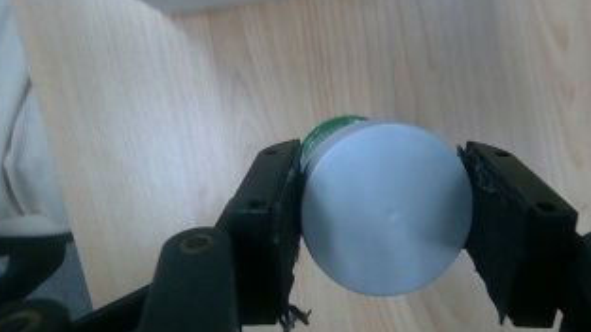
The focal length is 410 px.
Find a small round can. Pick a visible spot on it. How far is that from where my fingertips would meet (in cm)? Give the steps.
Where the fingertips would meet: at (373, 180), depth ≈ 11.2 cm
Small round can: at (382, 208), depth ≈ 8.9 cm
Forward = object depth - fingertip depth = 8.9 - 11.2 = -2.3 cm
Right of the fingertips ≈ 0.0 cm
Down from the fingertips ≈ 0.5 cm
Straight-line distance = √(forward² + right² + down²) = √((-2.3)² + 0.0² + 0.5²) = 2.4 cm
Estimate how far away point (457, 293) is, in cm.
29.6
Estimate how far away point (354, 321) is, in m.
0.292
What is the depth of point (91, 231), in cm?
27.0
